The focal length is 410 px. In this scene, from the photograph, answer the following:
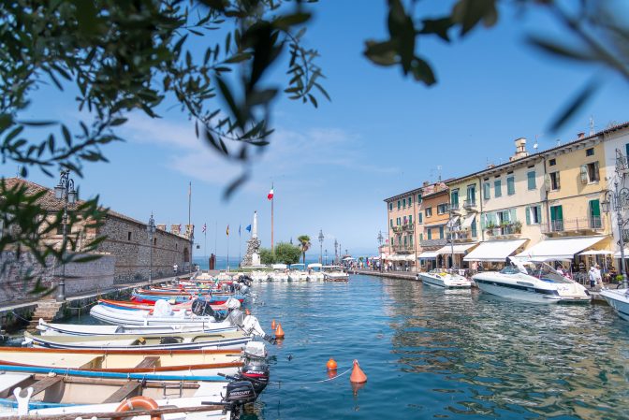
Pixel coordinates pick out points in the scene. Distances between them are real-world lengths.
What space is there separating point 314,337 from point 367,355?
3.53 metres

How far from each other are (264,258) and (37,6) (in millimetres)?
67550

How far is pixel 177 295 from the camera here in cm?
2630

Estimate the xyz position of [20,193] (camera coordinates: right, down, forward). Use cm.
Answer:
(-117, -7, 160)

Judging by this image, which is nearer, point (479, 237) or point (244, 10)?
point (244, 10)

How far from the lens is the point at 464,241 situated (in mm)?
41844

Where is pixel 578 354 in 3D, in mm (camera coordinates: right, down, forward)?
(8193, 4496, 12555)

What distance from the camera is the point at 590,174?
27906mm

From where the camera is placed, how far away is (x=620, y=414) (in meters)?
8.12

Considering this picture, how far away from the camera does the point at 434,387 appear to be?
10195 millimetres

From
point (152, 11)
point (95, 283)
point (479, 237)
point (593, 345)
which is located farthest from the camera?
point (479, 237)

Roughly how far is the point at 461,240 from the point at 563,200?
13.2 meters

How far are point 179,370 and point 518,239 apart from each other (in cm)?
3243

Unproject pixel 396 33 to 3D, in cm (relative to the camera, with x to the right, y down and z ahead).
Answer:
(18, -39, 90)

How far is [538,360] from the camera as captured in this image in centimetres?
1206

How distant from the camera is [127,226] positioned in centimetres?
3459

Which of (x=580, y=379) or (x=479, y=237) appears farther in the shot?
(x=479, y=237)

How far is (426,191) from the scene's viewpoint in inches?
2000

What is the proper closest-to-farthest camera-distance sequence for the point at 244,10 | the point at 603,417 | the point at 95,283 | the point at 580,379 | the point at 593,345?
1. the point at 244,10
2. the point at 603,417
3. the point at 580,379
4. the point at 593,345
5. the point at 95,283

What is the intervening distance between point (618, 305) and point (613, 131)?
13.6m

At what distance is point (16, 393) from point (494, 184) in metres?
38.4

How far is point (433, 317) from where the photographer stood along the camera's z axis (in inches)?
786

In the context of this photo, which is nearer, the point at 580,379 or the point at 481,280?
the point at 580,379
